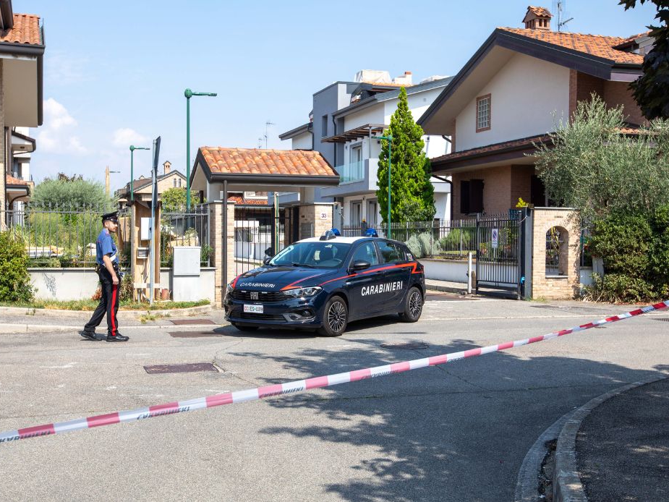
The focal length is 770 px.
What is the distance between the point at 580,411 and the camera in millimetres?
6974

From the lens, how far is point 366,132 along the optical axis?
43875 mm

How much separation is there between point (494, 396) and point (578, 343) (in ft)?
13.7

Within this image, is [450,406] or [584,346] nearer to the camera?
[450,406]

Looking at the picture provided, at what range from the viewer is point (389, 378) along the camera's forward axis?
29.0 feet

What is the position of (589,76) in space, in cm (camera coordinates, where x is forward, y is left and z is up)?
(2480, -809, 554)

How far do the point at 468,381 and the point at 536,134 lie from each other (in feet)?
65.0

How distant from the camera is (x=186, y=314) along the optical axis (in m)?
15.2

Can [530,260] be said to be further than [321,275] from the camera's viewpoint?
Yes

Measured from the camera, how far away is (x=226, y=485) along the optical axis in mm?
5069

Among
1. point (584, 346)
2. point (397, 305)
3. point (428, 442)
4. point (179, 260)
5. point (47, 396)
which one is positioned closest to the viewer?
point (428, 442)

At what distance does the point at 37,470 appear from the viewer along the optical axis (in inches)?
208

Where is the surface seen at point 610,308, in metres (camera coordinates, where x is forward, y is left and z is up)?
(17.64, -6.22, -1.30)

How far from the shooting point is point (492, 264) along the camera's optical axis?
2103 centimetres

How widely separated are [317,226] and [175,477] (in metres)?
13.9

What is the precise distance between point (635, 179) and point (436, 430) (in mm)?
14506

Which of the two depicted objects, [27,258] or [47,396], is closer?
[47,396]

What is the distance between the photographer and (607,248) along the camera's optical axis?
1883 cm

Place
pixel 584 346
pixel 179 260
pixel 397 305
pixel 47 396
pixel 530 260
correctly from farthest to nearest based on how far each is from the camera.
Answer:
pixel 530 260 → pixel 179 260 → pixel 397 305 → pixel 584 346 → pixel 47 396

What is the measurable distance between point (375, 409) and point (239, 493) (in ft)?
8.45

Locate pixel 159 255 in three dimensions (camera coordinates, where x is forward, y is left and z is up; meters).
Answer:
(15.94, 3.62, -0.10)

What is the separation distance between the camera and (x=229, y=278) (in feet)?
57.4

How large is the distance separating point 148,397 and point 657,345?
7.70 metres
